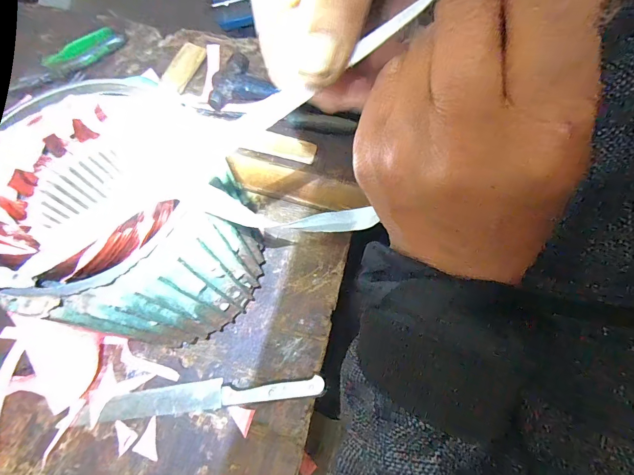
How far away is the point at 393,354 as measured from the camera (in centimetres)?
22.2

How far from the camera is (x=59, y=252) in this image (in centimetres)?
26.8

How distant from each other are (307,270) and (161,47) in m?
0.48

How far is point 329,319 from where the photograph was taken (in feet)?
1.39

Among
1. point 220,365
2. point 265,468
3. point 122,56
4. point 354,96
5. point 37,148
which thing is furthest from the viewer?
point 122,56

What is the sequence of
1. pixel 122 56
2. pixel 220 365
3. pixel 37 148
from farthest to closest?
1. pixel 122 56
2. pixel 220 365
3. pixel 37 148

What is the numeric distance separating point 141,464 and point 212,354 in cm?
12.9

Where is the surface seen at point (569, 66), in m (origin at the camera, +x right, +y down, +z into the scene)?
(0.069, -0.047, 0.094)

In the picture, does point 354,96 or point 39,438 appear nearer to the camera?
point 354,96

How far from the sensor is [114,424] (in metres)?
0.38

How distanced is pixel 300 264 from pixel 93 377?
0.909 feet

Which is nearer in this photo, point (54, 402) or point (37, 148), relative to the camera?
point (37, 148)

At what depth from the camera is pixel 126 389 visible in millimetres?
391

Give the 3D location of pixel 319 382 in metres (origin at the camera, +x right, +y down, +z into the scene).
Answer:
(0.002, 0.159, 0.376)

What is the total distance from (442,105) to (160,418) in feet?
1.39

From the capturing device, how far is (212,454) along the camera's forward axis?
372 mm

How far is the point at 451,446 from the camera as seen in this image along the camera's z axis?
18.6cm

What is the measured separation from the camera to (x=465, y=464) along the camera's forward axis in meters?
0.18

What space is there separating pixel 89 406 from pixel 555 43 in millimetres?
505

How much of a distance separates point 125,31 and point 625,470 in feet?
2.68

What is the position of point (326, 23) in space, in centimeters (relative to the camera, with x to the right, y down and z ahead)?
(0.3, -8.2, 13.2)

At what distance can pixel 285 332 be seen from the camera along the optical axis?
41.8 centimetres

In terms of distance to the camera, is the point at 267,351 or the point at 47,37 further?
the point at 47,37
